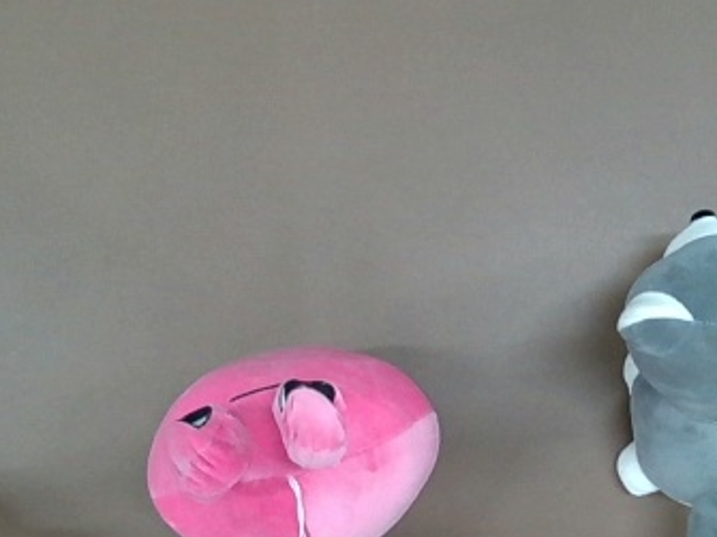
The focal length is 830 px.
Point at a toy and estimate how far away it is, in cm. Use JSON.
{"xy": [296, 452], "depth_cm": 44.8}
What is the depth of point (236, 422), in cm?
45.6
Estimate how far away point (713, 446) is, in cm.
52.7
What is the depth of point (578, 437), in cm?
62.2
